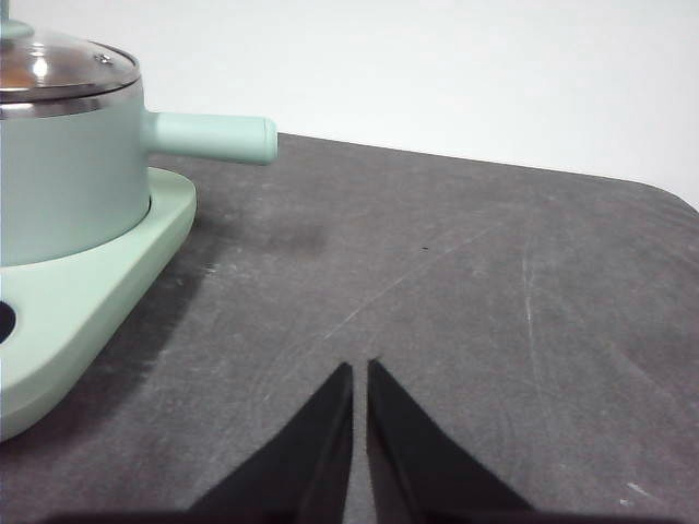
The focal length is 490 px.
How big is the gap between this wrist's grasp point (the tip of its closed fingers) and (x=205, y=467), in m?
0.16

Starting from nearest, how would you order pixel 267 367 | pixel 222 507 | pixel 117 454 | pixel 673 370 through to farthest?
pixel 222 507, pixel 117 454, pixel 267 367, pixel 673 370

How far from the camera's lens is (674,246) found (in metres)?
0.55

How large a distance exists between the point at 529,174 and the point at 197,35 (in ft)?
1.61

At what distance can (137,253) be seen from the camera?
0.962ft

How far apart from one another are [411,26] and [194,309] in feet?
1.60

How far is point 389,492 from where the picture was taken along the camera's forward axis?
0.09 meters

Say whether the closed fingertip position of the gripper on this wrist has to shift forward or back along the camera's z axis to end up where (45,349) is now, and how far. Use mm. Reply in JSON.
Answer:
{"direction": "forward", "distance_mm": 95}

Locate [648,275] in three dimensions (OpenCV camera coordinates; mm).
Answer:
(280, 15, 479)

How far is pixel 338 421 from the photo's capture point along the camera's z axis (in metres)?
0.09

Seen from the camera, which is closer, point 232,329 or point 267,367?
point 267,367

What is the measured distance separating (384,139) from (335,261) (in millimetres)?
345

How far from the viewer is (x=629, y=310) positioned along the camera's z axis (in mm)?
419

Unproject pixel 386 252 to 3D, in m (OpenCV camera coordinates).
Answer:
(0.025, -0.007, 0.448)

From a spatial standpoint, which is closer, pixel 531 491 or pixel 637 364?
pixel 531 491

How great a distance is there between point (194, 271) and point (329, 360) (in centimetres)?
13.9

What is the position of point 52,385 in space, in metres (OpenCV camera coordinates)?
(-0.136, 0.056, 0.220)

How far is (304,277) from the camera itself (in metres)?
0.40

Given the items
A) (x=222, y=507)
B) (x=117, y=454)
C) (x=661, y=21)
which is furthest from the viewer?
(x=661, y=21)

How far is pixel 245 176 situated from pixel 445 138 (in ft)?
1.00

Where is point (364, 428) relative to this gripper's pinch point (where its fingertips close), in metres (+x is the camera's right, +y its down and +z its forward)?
(0.002, 0.064, 0.151)

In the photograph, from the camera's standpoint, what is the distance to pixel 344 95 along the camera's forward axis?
27.08 inches

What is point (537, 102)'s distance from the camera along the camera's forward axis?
67.7 cm

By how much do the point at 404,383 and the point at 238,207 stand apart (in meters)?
0.27

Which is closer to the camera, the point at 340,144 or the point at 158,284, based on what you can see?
the point at 158,284

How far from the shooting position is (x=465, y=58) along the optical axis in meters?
0.66

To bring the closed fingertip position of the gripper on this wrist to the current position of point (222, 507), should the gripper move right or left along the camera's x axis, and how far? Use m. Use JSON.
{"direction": "left", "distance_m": 0.019}
